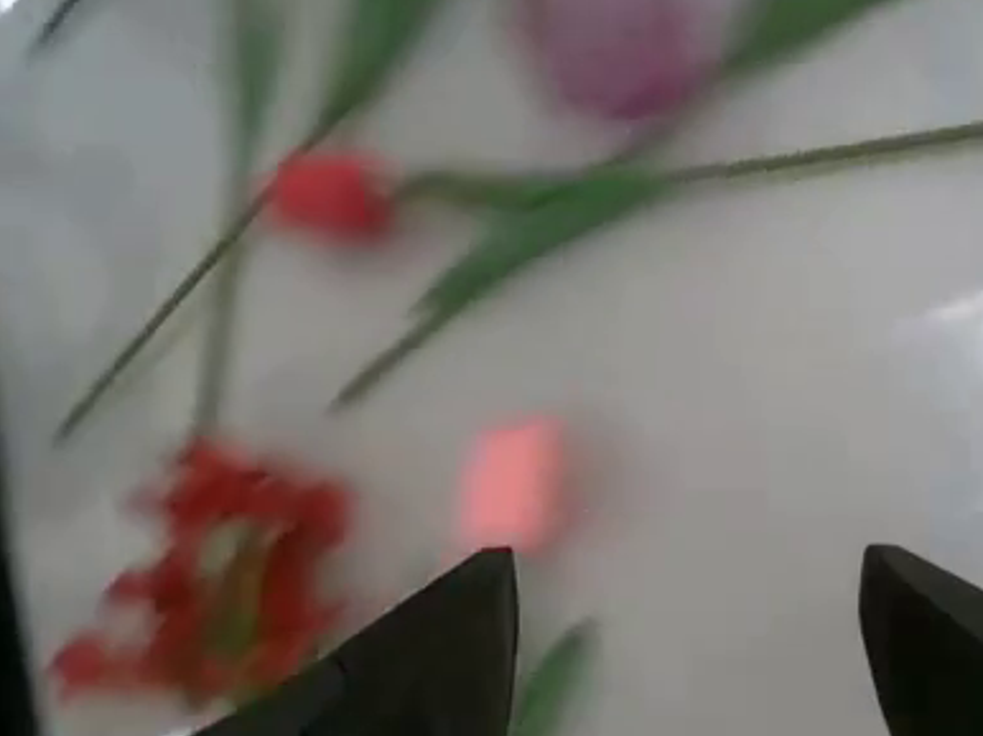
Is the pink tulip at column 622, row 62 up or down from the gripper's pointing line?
up
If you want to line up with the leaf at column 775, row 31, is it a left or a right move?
right
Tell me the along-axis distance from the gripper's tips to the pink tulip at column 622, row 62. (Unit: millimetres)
around 185mm
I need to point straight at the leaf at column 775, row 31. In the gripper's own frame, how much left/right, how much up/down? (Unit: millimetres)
43mm right and 89mm up
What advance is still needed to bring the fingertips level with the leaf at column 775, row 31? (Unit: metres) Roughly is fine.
around 0.21m
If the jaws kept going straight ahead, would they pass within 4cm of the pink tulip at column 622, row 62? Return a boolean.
false
